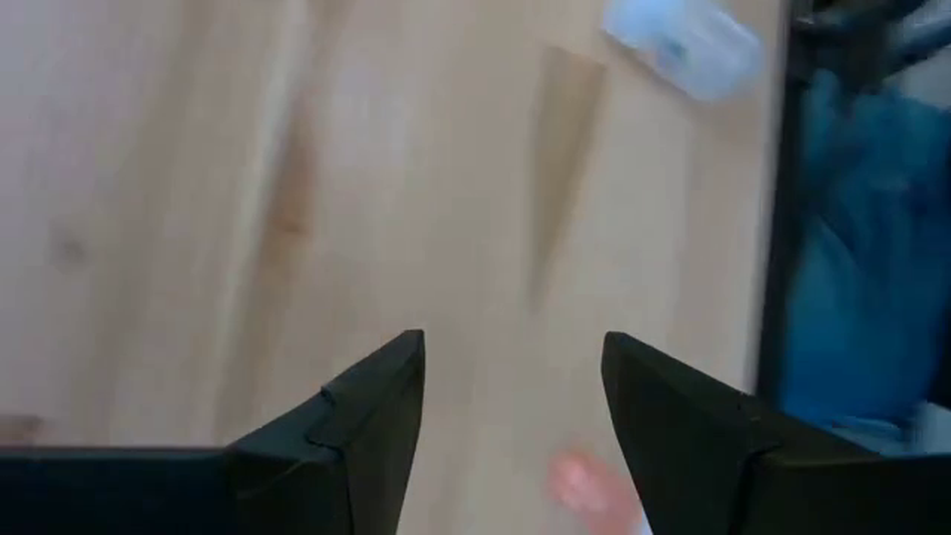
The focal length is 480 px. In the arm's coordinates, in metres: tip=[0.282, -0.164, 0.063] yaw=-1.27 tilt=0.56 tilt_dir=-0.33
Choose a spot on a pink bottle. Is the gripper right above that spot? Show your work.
Pink bottle: at (593, 483)
Going straight down, the gripper lands at: (433, 340)
Offset right in the image ≈ 0.072 m
Offset up in the image ≈ -0.063 m
Image right, in the arm's axes = (cos(yaw), sin(yaw)) = (cos(-1.27), sin(-1.27)) = (0.296, -0.955)
Image up, in the arm's axes = (-sin(yaw), cos(yaw)) = (0.955, 0.296)
Move = offset right × image right + offset up × image up = 0.072 × (0.296, -0.955) + (-0.063) × (0.955, 0.296) = (-0.039, -0.087) m
New position = tip + move = (0.282, -0.164) + (-0.039, -0.087) = (0.243, -0.251) m
Length of the move = √((-0.039)² + (-0.087)²) = 0.095 m
Lined up (within 0.02 m)? 0.095 ≥ 0.02, so no
